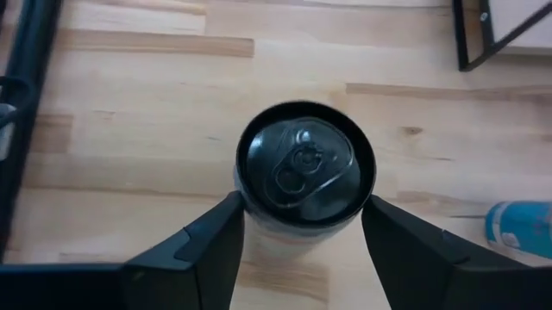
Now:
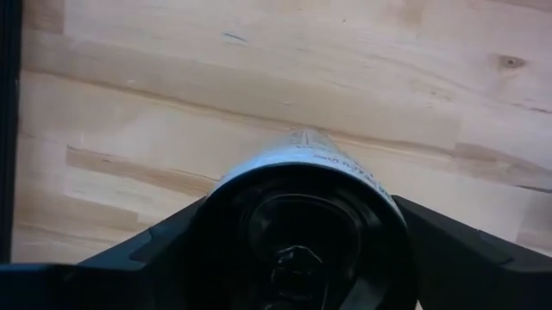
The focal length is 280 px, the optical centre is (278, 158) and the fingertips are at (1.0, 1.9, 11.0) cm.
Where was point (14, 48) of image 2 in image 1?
[19, 170]
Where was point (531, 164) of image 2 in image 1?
[452, 199]
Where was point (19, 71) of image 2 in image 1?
[20, 190]
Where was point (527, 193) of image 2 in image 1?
[460, 221]
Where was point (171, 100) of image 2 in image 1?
[165, 194]
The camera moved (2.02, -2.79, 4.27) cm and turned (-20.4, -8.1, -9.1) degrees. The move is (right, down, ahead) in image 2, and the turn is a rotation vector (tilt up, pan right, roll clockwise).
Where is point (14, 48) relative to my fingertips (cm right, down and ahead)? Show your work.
In image 1: (19, 170)
Lens distortion: small
Corrected for the turn = (19, 170) rotated by (20.4, 8.1, 9.1) degrees = (78, 34)
Parallax in x = 78 - 14 = 64 px
Pixels from centre = 78 - 278 = -200 px
Depth = (focal length * move right - pixels from centre * move ahead) / parallax = (280 * 2.02 - (-200) * 4.27) / 64 = (565.6 - (-854)) / 64 = 1419.6 / 64 = 22.2 cm
Right of the camera ≈ -21.2 cm
Down from the camera ≈ -8.8 cm
Offset = (right, down, depth) - fingertips = (-21.2, -8.8, 22.2) - (1.0, 1.9, 11.0) = (-22.2, -10.7, 11.2) cm
Between the fingers? no
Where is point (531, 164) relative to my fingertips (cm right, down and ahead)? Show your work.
In image 1: (452, 199)
Lens distortion: small
Corrected for the turn = (452, 199) rotated by (20.4, 8.1, 9.1) degrees = (509, 131)
Parallax in y = 131 - 164 = -33 px
Pixels from centre = 131 - 158 = -27 px
Depth = (focal length * move down - pixels from centre * move ahead) / parallax = (280 * (-2.79) - (-27) * 4.27) / (-33) = (-781.2 - (-115.29)) / (-33) = -665.91 / (-33) = 20.2 cm
Right of the camera ≈ 18.5 cm
Down from the camera ≈ 0.5 cm
Offset = (right, down, depth) - fingertips = (18.5, 0.5, 20.2) - (1.0, 1.9, 11.0) = (17.5, -1.4, 9.2) cm
Between the fingers? no
